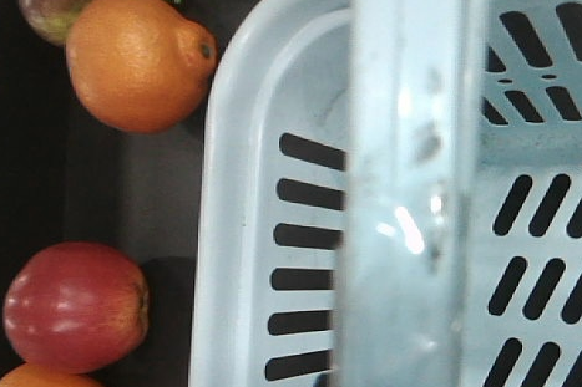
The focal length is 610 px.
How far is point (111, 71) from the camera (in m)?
0.383
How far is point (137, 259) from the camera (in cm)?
48.6
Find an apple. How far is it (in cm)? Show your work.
Pixel: (76, 305)
Edges: (76, 242), (76, 372)
Size in the image = 372 − 242 = 130 px
Physical size ≈ 9.0 cm
Depth = focal length × physical size / size in the image = 610 × 9.0 / 130 = 42.2 cm
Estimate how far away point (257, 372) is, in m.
0.221
